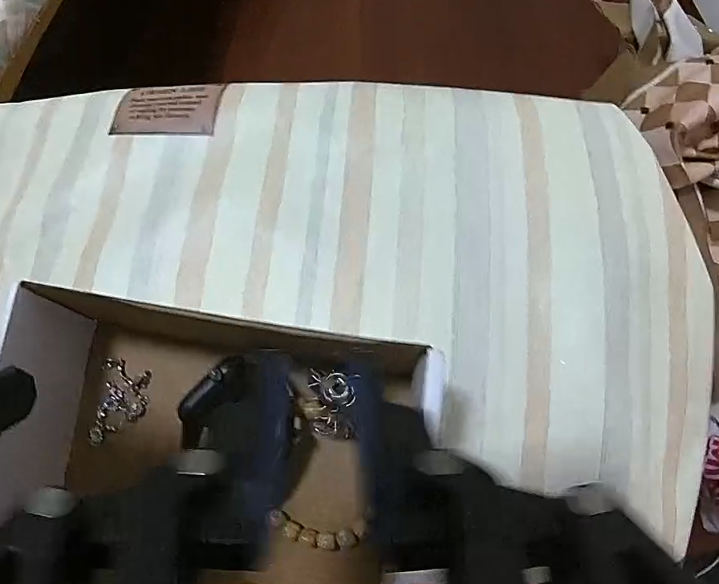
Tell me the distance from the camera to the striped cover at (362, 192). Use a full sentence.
The distance between the camera and the striped cover at (362, 192) comes out to 10.0in.

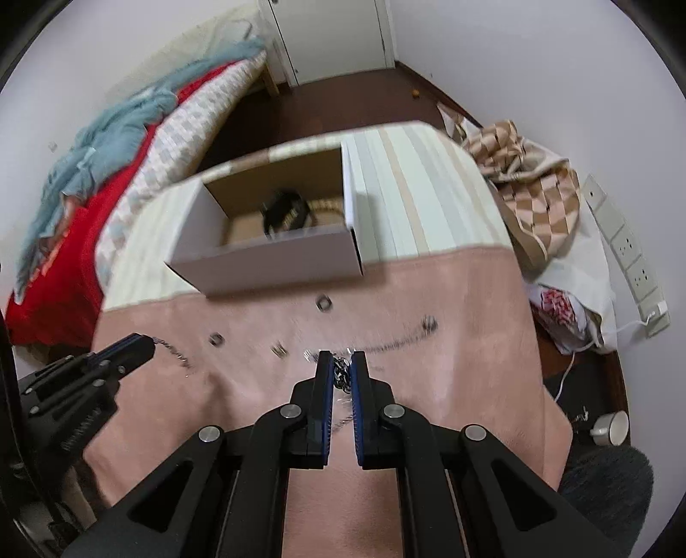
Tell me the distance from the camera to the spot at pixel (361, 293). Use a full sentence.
The distance between the camera and the spot at pixel (361, 293) comes out to 9.2in.

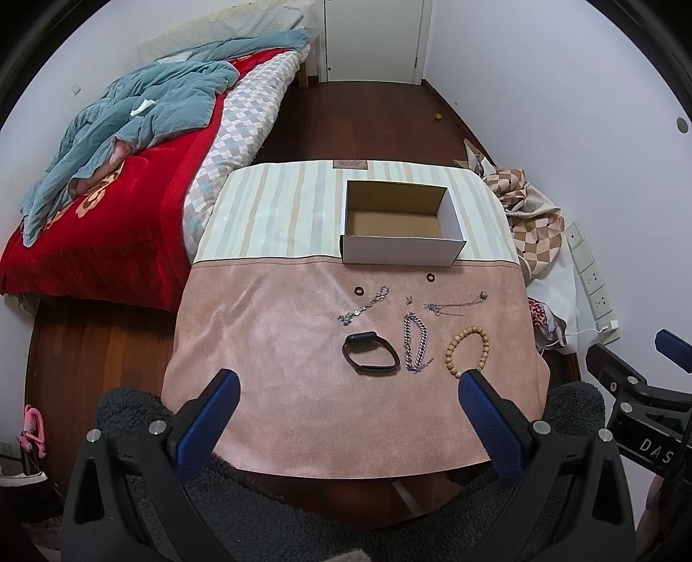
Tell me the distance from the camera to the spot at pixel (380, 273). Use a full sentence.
The distance between the camera and the spot at pixel (380, 273) comes out to 15.8in.

